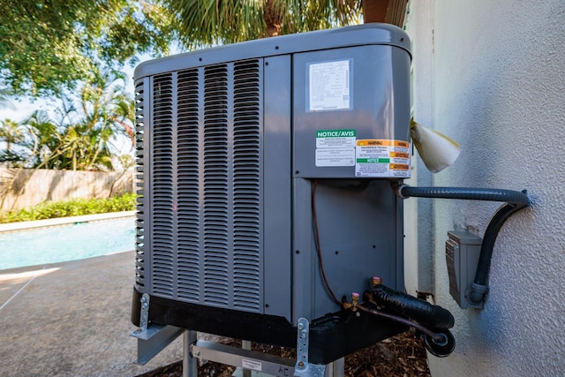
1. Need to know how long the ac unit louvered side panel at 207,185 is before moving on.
Approximately 26.0 in.
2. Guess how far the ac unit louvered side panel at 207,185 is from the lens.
Looks like 34.7 in.
